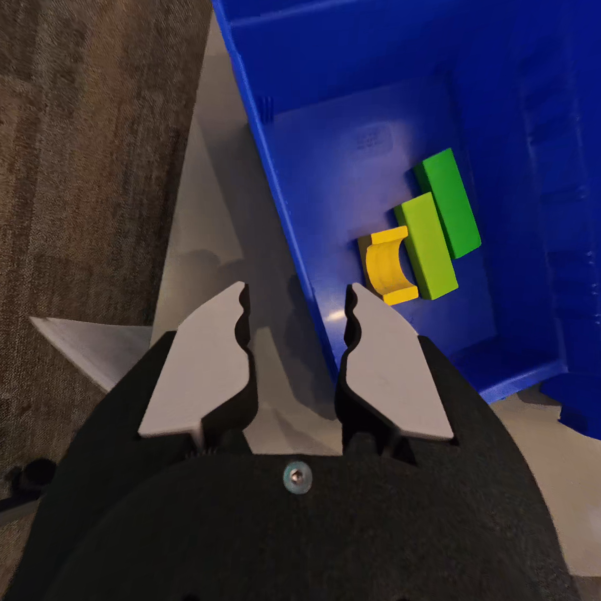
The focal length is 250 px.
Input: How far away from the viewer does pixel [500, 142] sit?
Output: ~20.3 cm
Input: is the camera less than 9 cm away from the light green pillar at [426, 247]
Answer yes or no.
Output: No
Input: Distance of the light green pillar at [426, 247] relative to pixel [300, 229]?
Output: ~11.1 cm
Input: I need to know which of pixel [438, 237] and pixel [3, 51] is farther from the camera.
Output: Pixel [3, 51]
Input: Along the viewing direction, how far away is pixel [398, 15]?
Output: ~14.9 cm
